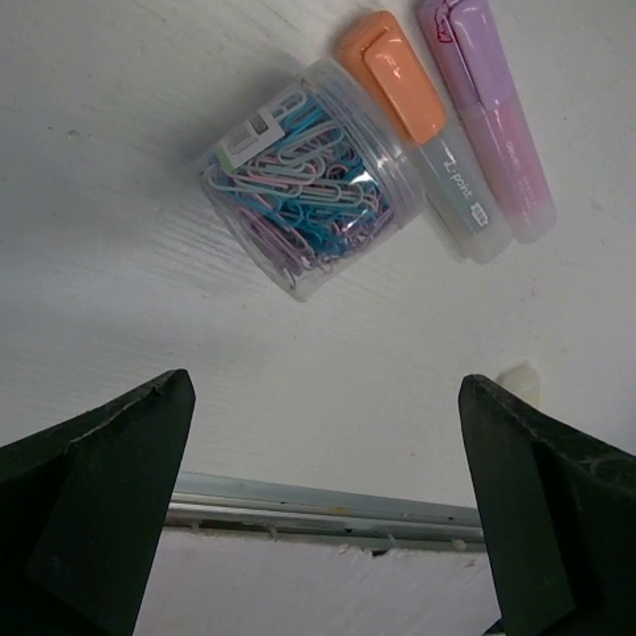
Suppose the pink highlighter at x=460, y=29 were carried across to the other side of the gripper. Would the gripper then be to the right of it, as the camera sees it? Yes
For the pink highlighter at x=460, y=29 to come late in a sideways sweep across the picture, which side should the sweep start on, left or right? Left
